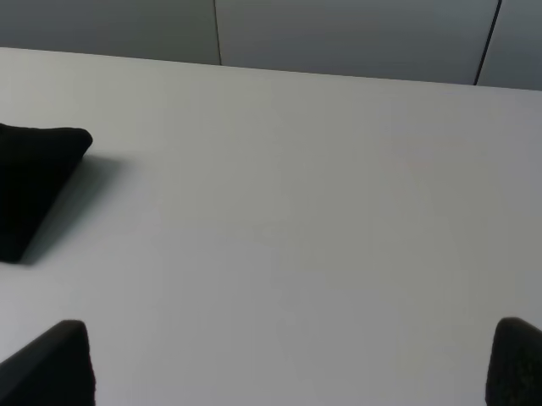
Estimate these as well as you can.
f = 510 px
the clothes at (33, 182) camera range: 49.0 cm
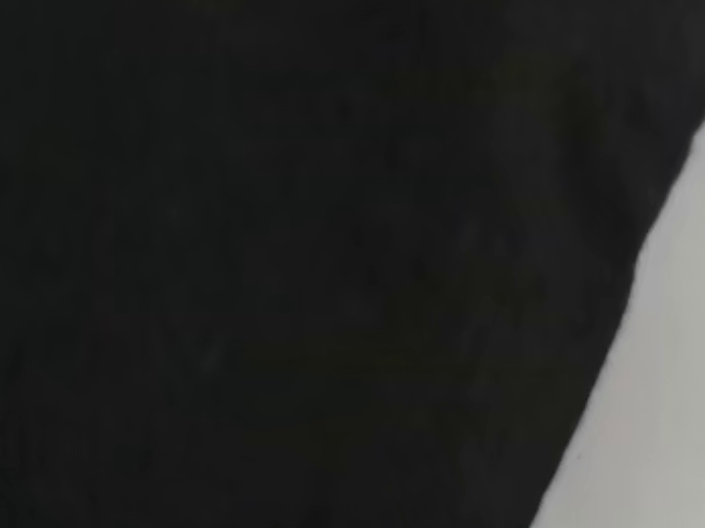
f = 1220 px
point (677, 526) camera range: 17.6 cm
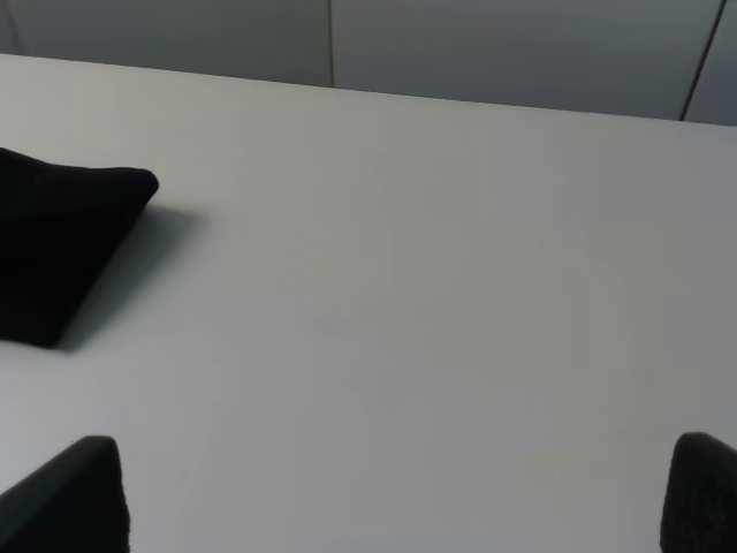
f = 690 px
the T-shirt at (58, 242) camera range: 49.0 cm
